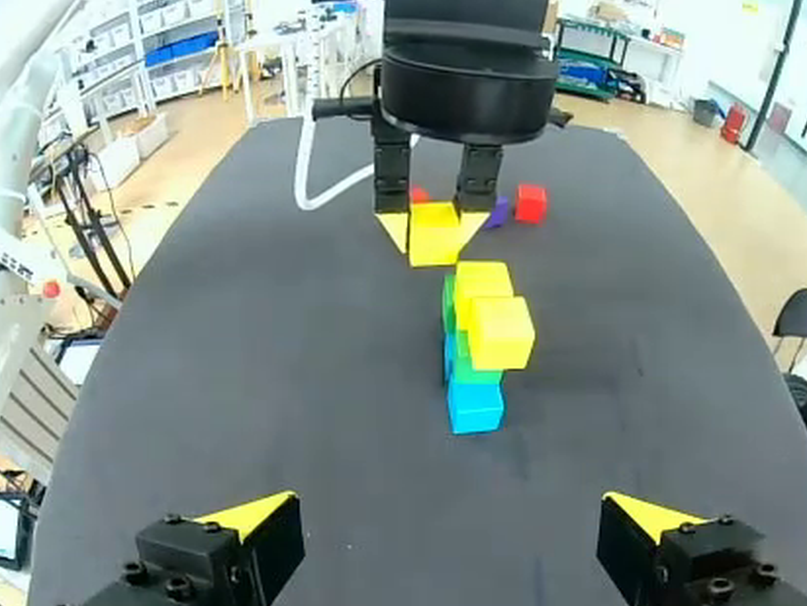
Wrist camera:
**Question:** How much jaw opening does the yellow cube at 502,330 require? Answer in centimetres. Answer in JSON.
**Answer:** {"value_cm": 3.4}

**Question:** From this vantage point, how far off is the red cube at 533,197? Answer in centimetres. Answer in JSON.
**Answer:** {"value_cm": 41.6}

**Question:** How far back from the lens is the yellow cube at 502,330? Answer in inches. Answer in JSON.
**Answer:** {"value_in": 8.6}

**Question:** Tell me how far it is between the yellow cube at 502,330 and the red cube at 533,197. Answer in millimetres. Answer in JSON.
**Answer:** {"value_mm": 258}

